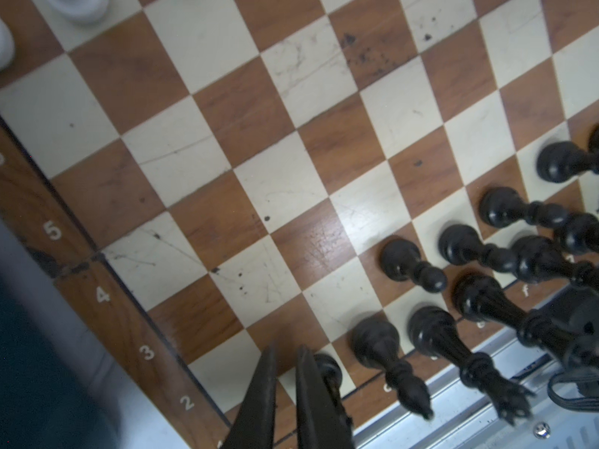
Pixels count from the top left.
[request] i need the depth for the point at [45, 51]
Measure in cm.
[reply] Approx. 6.9 centimetres.
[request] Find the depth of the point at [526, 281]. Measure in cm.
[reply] Approx. 11.4 centimetres.
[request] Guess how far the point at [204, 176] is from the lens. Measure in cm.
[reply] Approx. 8.4 centimetres.
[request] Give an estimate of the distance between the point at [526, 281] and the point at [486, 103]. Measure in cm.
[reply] Approx. 7.3 centimetres.
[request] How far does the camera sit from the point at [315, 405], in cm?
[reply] Approx. 6.8 centimetres.
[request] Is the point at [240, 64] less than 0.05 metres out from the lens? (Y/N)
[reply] N.
